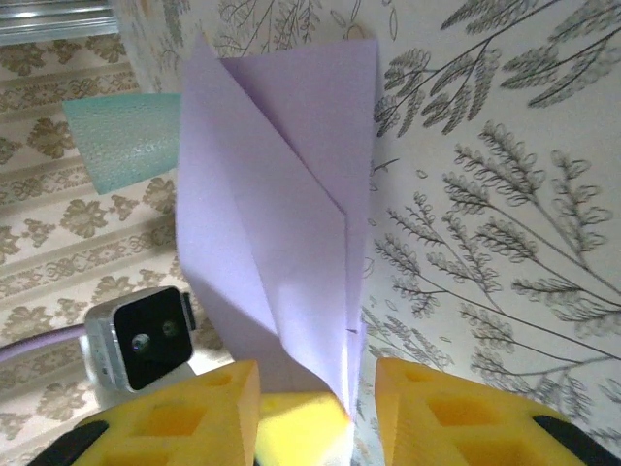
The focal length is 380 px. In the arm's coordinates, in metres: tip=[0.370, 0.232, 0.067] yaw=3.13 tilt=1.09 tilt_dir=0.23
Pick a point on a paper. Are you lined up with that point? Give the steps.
Paper: pixel (277, 133)
Going straight down, the gripper lands at: (476, 295)
Gap right in the image ≈ -0.080 m
Gap up in the image ≈ 0.028 m
Image right, in the arm's axes = (cos(yaw), sin(yaw)) = (cos(3.13), sin(3.13)) = (-1.000, 0.012)
Image up, in the arm's axes = (-sin(yaw), cos(yaw)) = (-0.012, -1.000)
Move = gap right × image right + gap up × image up = -0.080 × (-1.000, 0.012) + 0.028 × (-0.012, -1.000) = (0.080, -0.029) m
Target = tip + move = (0.370, 0.232) + (0.080, -0.029) = (0.450, 0.203) m
Distance to move = √(0.080² + (-0.029)²) = 0.085 m
Lined up (within 0.02 m)? 0.085 ≥ 0.02, so no
